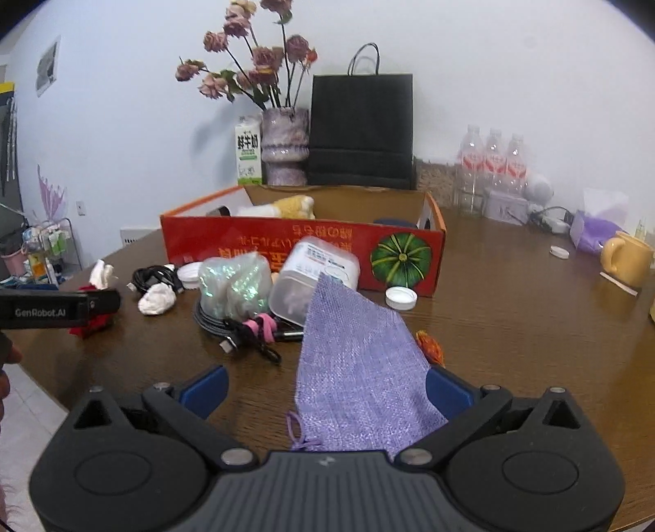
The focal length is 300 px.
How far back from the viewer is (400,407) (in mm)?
164

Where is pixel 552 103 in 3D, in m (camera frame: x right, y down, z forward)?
(0.604, -0.518, 0.526)

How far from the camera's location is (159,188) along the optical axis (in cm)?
101.6

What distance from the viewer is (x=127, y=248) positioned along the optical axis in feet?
1.491

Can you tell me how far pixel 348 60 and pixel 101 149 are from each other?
116.7 cm

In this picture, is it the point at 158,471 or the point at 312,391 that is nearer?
the point at 158,471

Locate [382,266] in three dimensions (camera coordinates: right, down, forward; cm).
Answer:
(5.3, -2.9, 29.3)

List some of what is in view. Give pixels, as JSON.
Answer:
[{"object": "knitted lilac pouch", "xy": [356, 368]}]

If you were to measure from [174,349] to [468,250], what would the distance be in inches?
16.38

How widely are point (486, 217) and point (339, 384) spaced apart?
621 mm

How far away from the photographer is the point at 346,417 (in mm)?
164

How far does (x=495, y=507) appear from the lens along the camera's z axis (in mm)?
37

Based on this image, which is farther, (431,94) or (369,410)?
(431,94)

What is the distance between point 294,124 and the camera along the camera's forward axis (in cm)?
67.9

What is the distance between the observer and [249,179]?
79.4 cm

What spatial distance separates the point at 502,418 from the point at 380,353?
0.419 feet

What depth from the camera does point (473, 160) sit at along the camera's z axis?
2.097 ft

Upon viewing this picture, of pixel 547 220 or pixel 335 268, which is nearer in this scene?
pixel 335 268
